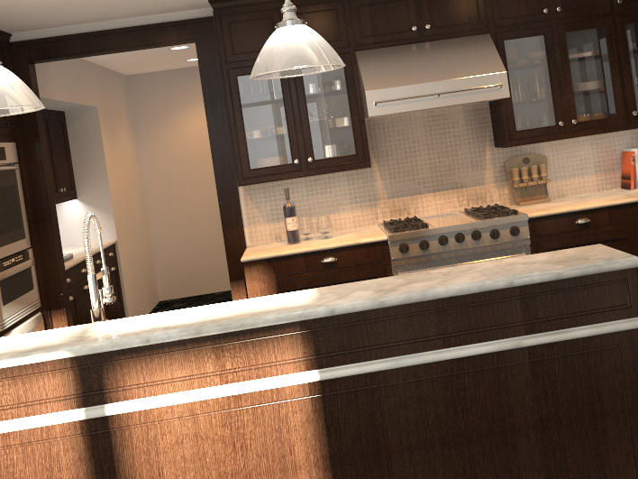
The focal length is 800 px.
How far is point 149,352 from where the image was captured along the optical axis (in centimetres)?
240

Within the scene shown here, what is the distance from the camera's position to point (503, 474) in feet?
8.13

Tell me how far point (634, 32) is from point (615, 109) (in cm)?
55

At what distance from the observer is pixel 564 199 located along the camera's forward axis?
554cm

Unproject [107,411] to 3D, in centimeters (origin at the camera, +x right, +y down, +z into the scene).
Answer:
(-60, 49, 239)

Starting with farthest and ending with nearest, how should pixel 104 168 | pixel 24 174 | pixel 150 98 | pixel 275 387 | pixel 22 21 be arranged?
pixel 150 98 → pixel 104 168 → pixel 24 174 → pixel 22 21 → pixel 275 387

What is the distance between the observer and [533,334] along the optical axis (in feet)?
7.94

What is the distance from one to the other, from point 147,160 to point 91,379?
22.8 feet

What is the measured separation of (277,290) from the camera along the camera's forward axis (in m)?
5.13

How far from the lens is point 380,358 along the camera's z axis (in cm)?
242

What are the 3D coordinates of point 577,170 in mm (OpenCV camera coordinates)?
(1878, -500, 5689)

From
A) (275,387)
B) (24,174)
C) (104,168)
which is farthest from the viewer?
(104,168)

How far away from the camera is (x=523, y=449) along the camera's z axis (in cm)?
247

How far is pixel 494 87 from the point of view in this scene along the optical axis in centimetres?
501

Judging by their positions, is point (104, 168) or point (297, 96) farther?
point (104, 168)

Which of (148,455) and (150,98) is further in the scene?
(150,98)

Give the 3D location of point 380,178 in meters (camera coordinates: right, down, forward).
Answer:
(0.44, -0.44, 5.66)

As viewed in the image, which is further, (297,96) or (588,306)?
(297,96)

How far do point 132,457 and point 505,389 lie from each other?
112cm

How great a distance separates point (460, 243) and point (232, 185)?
166 centimetres

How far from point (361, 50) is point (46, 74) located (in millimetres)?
2490

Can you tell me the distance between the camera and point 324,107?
5302 millimetres

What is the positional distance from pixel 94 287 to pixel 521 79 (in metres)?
3.53
